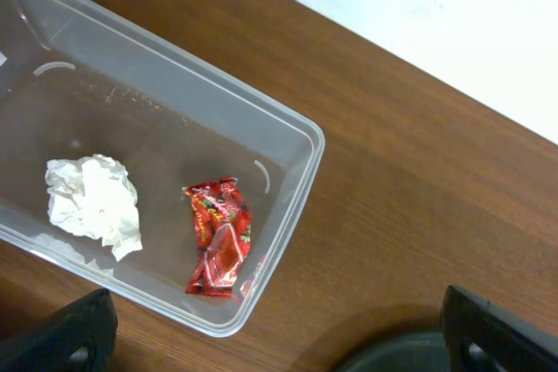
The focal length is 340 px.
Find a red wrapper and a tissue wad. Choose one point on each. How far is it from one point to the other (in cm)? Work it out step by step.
Red wrapper: at (223, 217), depth: about 32.0 cm
Tissue wad: at (92, 211), depth: about 29.5 cm
Gap across the image: about 11.2 cm
Depth gap = 32.0 - 29.5 = 2.5 cm
Distance = sqrt(gap across the image^2 + depth gap^2) = sqrt(11.2^2 + 2.5^2) = 11.5 cm
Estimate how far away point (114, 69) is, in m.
0.349
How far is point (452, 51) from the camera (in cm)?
41.5
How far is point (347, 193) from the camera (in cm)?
38.8
